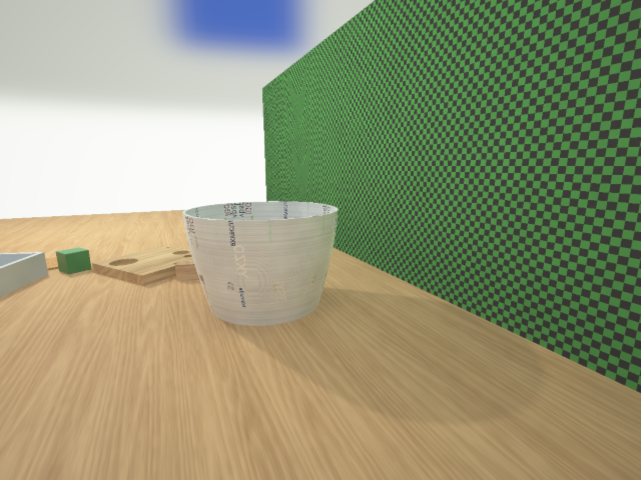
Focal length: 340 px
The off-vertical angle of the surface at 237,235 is 5 deg.
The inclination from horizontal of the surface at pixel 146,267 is 0 deg.
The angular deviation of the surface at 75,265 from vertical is 0 deg.
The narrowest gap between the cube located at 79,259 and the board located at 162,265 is 2.5 centimetres.
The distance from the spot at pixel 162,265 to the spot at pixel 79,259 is 17.4 centimetres.
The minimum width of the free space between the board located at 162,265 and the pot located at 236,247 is 13.7 centimetres.
